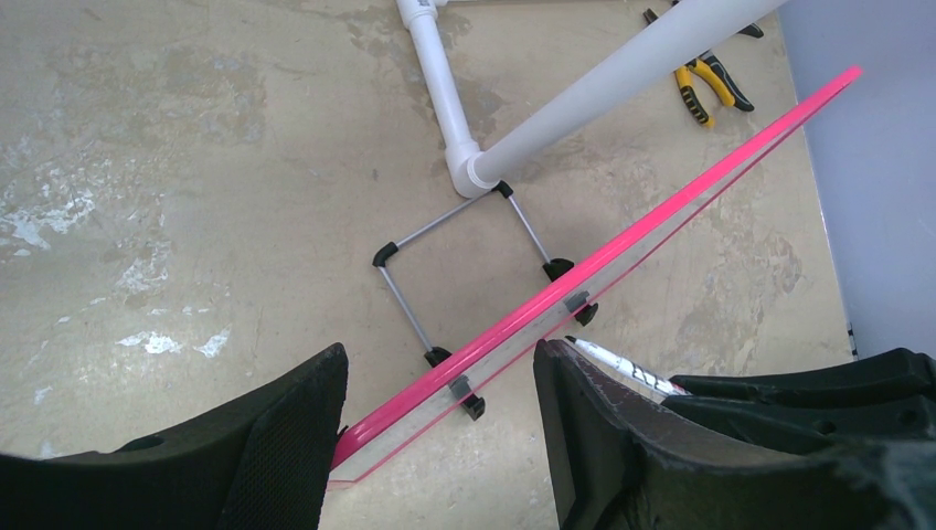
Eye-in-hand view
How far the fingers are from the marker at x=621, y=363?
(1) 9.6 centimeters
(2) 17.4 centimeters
2
